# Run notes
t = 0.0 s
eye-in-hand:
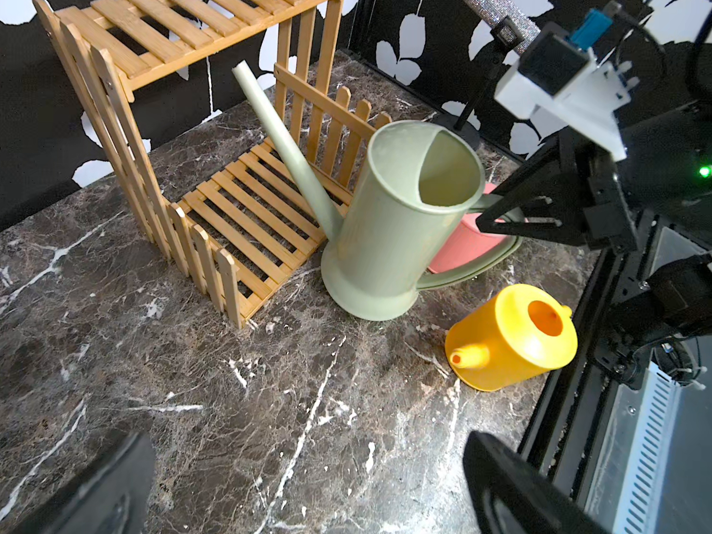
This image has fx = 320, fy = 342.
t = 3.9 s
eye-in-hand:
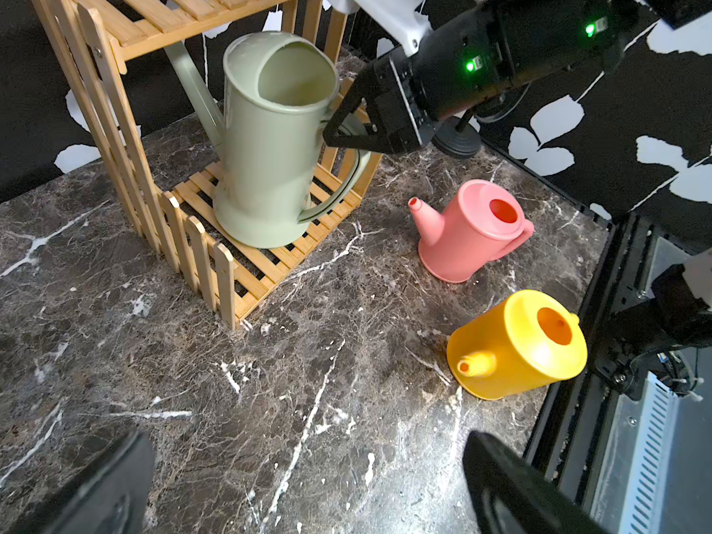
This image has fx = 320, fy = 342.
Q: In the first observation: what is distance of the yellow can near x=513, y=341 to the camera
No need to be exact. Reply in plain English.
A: Looks like 383 mm.
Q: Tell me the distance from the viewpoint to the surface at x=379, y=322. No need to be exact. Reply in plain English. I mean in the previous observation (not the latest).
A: Roughly 485 mm from the viewpoint.
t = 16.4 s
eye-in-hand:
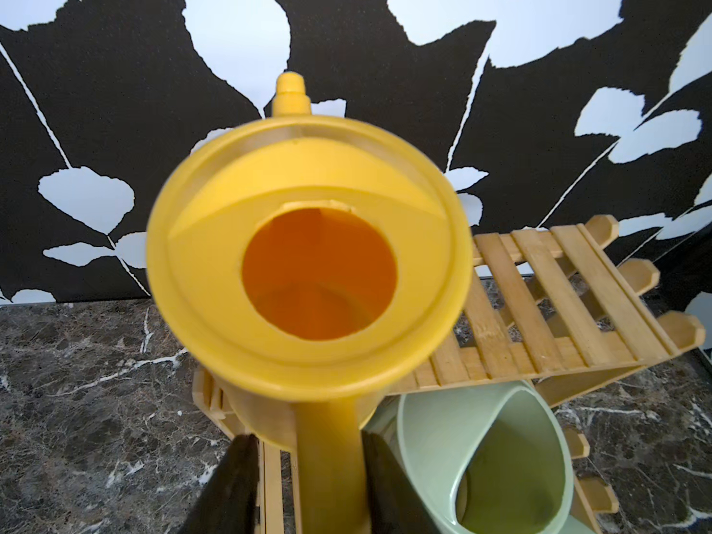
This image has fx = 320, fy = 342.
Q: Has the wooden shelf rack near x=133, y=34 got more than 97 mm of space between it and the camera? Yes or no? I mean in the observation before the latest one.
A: yes
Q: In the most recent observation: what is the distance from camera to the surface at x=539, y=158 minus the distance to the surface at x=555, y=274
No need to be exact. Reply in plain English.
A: It's 166 mm deeper.
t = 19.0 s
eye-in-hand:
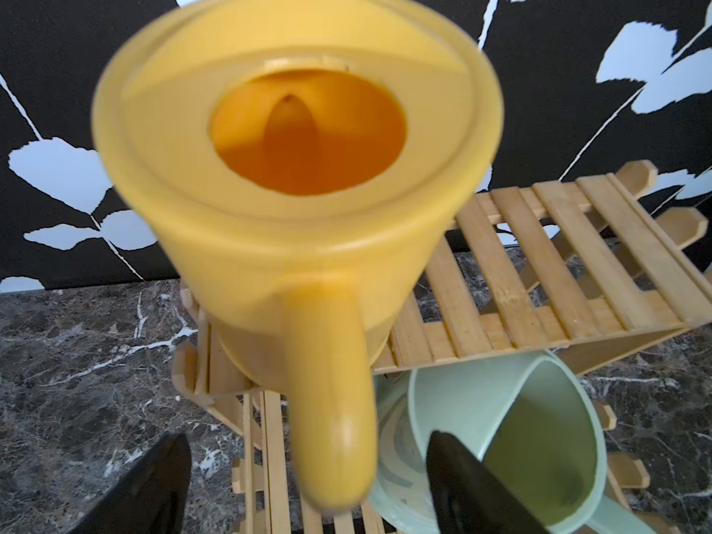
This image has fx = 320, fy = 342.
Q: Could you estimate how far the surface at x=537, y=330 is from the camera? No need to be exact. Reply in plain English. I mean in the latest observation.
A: The depth is 186 mm.
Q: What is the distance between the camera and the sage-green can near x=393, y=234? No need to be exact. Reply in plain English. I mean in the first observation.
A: Roughly 328 mm from the viewpoint.
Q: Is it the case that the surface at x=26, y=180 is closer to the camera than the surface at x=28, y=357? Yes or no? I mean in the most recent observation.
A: yes
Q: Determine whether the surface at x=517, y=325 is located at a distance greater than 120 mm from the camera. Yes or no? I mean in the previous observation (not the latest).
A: yes
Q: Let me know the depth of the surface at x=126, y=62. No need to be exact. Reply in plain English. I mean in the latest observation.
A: The depth is 67 mm.
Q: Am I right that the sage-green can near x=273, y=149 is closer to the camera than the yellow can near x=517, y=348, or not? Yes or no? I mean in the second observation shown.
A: yes
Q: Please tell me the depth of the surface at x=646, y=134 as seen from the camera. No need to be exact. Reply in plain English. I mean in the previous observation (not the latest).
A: The camera is 425 mm from the surface at x=646, y=134.
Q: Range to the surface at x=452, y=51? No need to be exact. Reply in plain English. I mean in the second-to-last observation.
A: It's about 299 mm away.
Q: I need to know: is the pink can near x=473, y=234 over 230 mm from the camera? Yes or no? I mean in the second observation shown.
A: yes
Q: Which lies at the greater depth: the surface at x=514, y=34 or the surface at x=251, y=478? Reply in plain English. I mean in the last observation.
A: My answer is the surface at x=514, y=34.
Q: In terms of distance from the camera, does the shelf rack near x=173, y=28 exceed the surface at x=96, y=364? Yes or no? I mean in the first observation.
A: no
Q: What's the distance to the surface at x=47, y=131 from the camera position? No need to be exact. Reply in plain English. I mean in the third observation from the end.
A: The surface at x=47, y=131 sits about 381 mm away.
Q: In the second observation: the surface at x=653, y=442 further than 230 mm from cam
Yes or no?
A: yes
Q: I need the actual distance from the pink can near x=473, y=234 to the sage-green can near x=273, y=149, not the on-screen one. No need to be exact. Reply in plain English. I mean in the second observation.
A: They're about 279 mm apart.
